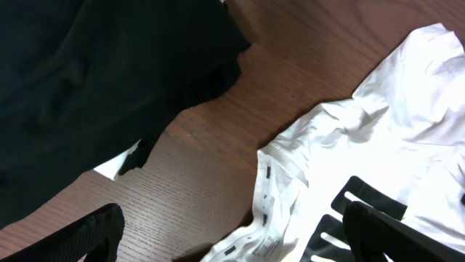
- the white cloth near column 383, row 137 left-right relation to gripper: right
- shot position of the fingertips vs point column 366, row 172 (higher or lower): lower
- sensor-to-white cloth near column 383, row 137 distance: 29.5 cm
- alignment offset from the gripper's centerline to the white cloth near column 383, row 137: right: 18.7 cm / down: 6.4 cm
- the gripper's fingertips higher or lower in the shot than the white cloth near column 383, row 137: lower
